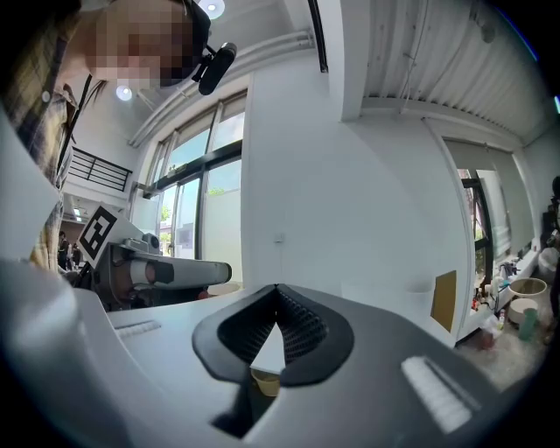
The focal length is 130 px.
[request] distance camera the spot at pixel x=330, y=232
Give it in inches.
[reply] I'd estimate 41.9 in.
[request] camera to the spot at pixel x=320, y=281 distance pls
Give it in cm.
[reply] I'd estimate 101.4 cm.
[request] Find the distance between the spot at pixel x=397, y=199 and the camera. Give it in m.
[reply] The camera is 0.932 m from the spot at pixel x=397, y=199.
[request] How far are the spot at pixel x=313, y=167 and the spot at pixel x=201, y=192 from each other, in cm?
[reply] They're about 172.8 cm apart.
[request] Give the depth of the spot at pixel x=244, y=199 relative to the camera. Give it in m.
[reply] Looks like 1.341 m.
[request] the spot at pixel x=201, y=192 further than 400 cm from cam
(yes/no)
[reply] no
